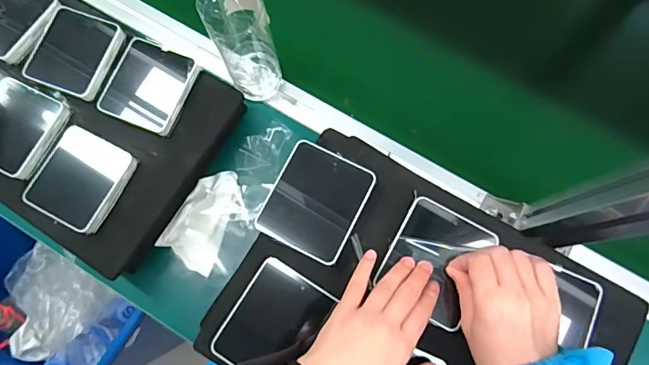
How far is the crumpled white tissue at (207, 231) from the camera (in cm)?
54.2
